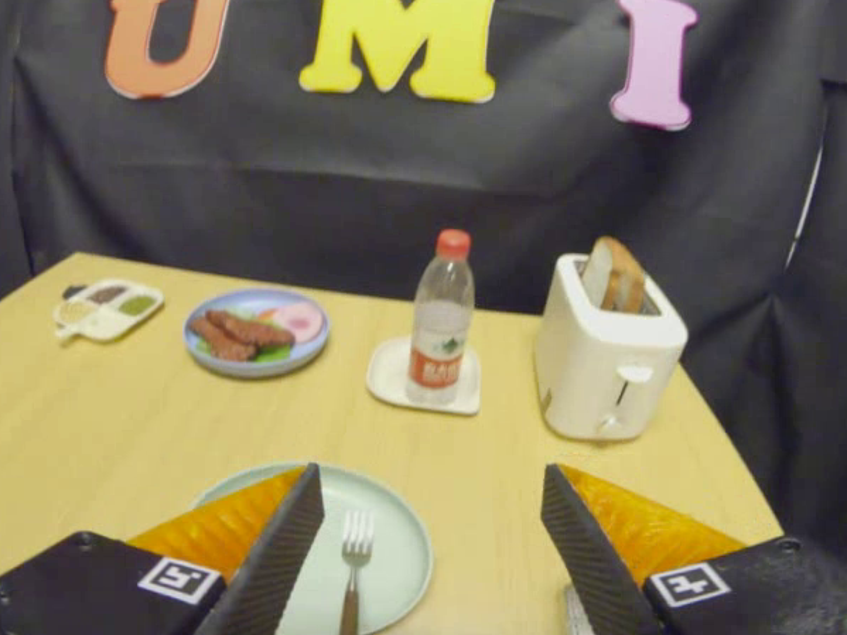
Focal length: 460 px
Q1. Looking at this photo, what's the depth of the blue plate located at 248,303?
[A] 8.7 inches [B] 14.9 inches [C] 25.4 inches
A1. C

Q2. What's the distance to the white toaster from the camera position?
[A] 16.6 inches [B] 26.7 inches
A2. A

